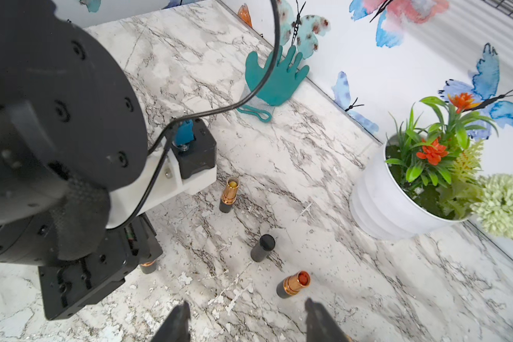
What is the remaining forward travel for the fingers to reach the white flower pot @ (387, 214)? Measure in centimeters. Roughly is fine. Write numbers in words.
Twenty-two centimetres.
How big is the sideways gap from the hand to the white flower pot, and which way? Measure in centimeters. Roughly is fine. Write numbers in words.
Nineteen centimetres to the right.
